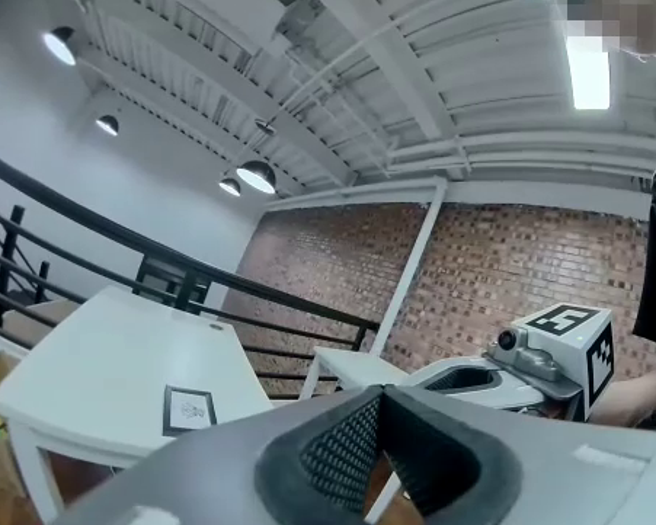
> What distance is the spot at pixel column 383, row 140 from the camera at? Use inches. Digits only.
90.3
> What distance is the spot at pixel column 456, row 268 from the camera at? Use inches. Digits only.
66.1
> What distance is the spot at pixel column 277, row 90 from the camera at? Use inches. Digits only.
97.2
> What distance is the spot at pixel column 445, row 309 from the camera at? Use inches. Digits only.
63.0
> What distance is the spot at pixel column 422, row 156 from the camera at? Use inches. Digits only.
87.0
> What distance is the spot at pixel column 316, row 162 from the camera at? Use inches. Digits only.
124.9
